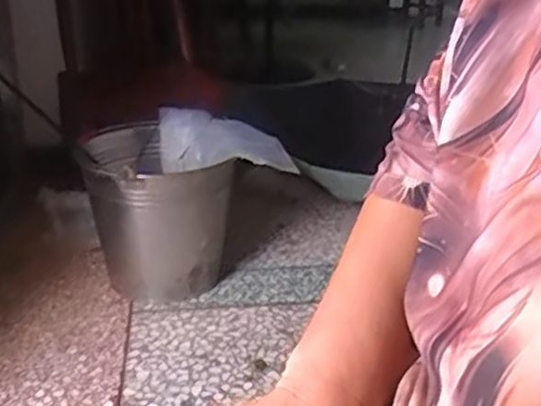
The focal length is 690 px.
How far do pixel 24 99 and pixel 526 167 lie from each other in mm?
1878

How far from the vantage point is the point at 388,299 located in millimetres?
387

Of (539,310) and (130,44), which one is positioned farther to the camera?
(130,44)

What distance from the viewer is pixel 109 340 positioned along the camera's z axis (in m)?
1.24

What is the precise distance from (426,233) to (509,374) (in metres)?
0.09

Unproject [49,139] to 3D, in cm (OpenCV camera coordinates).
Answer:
(-65.1, -18.7, 201.1)

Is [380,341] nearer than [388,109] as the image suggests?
Yes

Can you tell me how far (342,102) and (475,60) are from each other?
75.88 inches

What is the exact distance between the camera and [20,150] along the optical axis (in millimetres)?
1945

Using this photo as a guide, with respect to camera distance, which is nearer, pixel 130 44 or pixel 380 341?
pixel 380 341

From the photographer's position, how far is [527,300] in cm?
22.7

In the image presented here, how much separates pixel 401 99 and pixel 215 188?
1.07 metres

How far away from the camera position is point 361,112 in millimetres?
2175

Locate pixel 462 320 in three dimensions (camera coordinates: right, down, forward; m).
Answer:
(0.072, 0.044, 0.257)

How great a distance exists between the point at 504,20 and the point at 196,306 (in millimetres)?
1148

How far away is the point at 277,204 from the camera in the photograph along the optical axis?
6.315 ft

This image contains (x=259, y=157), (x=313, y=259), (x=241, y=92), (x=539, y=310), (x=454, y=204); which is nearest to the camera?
(x=539, y=310)

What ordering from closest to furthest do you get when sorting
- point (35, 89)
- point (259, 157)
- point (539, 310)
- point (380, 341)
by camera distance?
1. point (539, 310)
2. point (380, 341)
3. point (259, 157)
4. point (35, 89)

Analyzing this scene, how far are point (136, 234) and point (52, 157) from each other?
2.846ft

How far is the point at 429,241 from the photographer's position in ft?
0.98

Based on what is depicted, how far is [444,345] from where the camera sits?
0.26m

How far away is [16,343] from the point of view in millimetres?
1229

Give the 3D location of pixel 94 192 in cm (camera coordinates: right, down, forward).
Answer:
(-33.4, -2.0, 130.0)
